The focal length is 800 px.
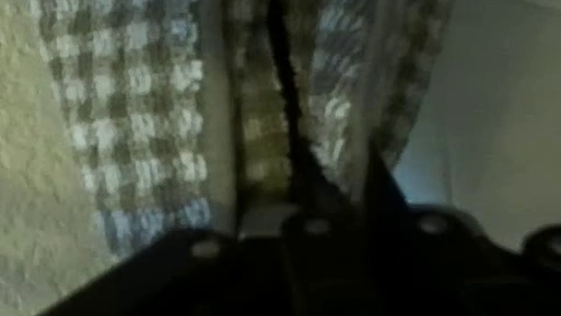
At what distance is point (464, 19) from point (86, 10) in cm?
19.8

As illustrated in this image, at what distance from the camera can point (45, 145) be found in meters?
0.235

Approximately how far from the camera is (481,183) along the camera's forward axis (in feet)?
0.970

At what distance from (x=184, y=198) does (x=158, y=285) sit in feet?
0.145

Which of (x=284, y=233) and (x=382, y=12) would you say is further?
(x=382, y=12)

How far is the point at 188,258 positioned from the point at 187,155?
38 millimetres

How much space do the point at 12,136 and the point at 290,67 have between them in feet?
0.361

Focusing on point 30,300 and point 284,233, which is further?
point 30,300

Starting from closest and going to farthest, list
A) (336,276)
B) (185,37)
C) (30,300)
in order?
1. (336,276)
2. (185,37)
3. (30,300)

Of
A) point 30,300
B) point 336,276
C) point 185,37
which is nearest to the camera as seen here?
point 336,276

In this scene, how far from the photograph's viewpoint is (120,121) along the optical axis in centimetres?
15.3

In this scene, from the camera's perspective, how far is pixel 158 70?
0.150 meters

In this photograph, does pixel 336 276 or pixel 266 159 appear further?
pixel 266 159

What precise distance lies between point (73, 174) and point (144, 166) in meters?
0.091

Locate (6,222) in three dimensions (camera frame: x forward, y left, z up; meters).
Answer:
(0.223, 0.078, -0.018)

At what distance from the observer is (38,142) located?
0.766 ft

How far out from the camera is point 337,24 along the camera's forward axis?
151 mm

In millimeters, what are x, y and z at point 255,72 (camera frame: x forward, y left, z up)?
(154, 5, 16)

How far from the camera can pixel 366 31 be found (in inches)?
5.89

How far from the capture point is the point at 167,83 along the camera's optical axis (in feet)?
0.493

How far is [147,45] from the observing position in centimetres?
15.0

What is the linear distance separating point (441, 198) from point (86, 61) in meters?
0.164

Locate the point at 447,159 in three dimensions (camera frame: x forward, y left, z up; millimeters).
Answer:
(291, -58, 0)
